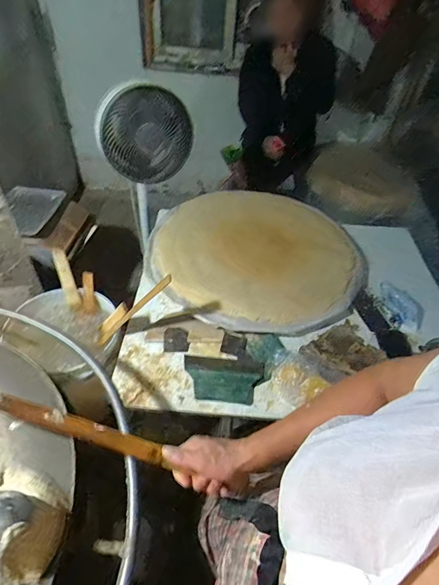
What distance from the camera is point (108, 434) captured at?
0.496 metres

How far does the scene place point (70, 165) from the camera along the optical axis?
2586mm

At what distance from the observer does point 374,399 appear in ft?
1.405

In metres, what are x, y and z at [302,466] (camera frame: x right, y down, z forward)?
(0.071, 0.149, 0.304)

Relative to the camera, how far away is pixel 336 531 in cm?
26.2

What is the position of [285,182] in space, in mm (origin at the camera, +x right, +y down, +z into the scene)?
(407, -676, 2199)

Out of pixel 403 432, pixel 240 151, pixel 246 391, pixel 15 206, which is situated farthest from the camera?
pixel 240 151

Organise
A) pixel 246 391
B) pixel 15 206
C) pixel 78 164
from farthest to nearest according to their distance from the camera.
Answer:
pixel 78 164
pixel 15 206
pixel 246 391

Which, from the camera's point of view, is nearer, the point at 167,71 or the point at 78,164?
the point at 167,71

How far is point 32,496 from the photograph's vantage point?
18.92 inches

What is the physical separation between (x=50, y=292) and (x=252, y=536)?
2.771 feet

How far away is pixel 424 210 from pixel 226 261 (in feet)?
4.325

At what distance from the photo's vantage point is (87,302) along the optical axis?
101.4 centimetres

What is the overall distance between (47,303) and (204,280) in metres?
0.453

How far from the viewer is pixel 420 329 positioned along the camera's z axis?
991 millimetres

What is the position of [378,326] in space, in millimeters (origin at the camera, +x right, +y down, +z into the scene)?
(456, 98, 1021)

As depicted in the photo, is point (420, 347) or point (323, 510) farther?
point (420, 347)

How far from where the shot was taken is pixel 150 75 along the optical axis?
241.6 cm

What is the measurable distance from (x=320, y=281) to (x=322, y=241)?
19.7 centimetres

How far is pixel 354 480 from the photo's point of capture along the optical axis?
0.272 m

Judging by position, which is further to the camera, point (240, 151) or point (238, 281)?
point (240, 151)

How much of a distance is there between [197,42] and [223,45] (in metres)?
0.348

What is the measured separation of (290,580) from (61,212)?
1.586 meters
